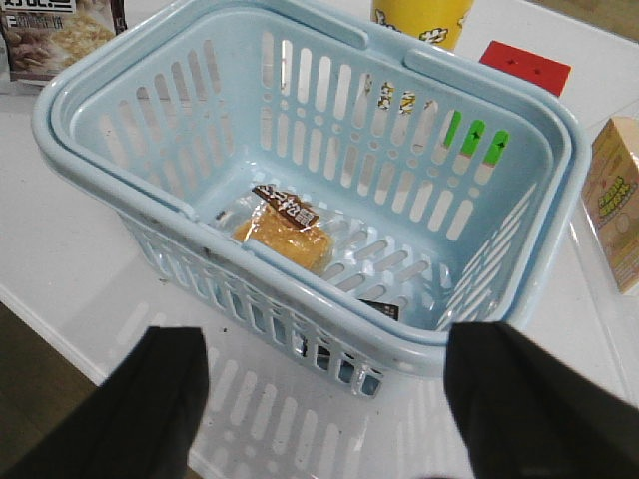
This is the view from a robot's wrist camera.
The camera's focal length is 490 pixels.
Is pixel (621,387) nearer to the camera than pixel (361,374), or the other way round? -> pixel (361,374)
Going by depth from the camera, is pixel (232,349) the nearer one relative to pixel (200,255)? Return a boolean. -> false
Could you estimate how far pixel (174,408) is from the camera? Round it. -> 3 inches
